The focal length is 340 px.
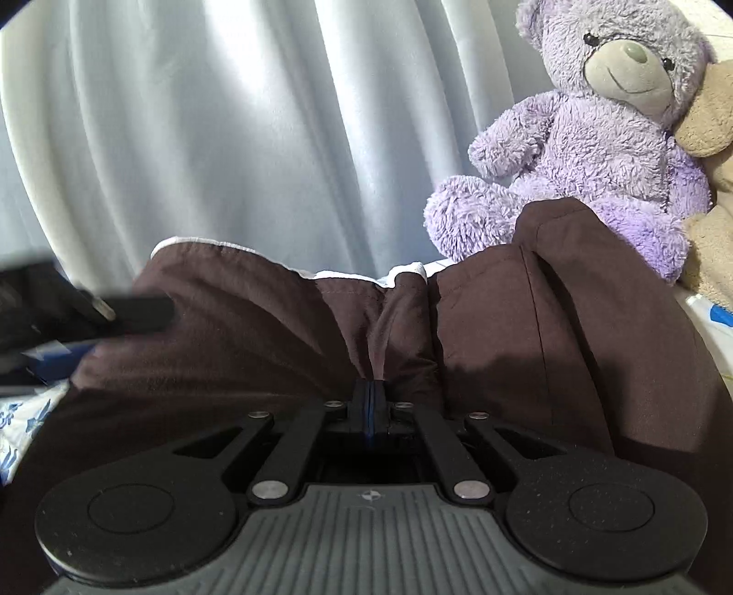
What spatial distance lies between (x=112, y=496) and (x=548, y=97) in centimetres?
40.7

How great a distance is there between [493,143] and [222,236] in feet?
1.18

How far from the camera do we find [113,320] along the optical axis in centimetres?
8.1

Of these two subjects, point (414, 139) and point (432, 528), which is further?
point (414, 139)

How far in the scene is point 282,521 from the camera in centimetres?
4.8

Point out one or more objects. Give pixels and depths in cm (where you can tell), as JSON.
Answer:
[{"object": "brown garment", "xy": [284, 329]}, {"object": "purple teddy bear", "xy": [591, 150], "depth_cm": 24.3}]

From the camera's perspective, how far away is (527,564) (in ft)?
0.12

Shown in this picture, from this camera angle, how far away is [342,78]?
13.32 inches

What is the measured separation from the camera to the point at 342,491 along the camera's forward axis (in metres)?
0.06

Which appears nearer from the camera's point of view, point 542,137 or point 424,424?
point 424,424

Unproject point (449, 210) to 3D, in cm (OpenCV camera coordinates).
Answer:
(6.8, -9.0, 27.6)

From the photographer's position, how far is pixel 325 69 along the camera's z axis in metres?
0.33

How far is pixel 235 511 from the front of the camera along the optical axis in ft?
0.16

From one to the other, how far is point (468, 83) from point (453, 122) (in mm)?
62

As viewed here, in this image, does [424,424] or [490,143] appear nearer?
[424,424]

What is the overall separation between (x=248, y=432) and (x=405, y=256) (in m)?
0.44

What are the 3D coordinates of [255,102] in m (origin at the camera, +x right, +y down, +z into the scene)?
(-0.140, -0.262, 0.341)

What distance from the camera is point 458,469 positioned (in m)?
0.06
